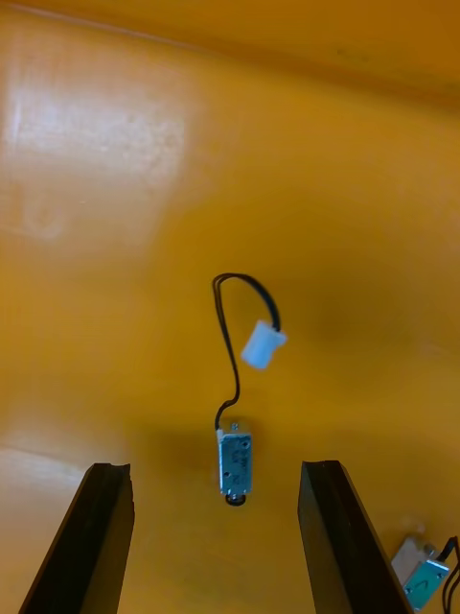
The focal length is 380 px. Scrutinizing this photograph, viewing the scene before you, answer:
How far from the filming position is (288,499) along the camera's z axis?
0.434ft

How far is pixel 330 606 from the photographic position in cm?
7.8

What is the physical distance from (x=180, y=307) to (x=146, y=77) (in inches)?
2.65

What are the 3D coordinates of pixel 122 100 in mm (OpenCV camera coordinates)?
(-28, -56, 107)

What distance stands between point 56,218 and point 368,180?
0.309 feet

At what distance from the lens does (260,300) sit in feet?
0.388

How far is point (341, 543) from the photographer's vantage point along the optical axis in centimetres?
7.7

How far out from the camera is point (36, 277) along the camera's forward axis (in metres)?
0.117

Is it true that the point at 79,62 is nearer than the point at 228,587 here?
Yes

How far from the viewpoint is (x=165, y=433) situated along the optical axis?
127 mm

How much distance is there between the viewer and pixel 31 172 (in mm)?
111

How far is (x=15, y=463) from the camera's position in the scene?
0.425 ft

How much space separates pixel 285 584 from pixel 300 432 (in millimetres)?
64

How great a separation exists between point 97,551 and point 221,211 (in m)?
0.090

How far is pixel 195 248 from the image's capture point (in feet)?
0.378

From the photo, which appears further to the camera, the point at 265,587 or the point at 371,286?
the point at 265,587

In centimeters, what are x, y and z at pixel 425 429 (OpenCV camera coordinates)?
(6.9, 4.5, 12.7)

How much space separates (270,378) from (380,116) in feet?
0.281

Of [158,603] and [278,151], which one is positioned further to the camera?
[158,603]

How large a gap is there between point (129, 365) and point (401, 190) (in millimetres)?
100

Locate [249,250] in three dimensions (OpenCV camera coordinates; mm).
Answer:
(9, -14, 115)
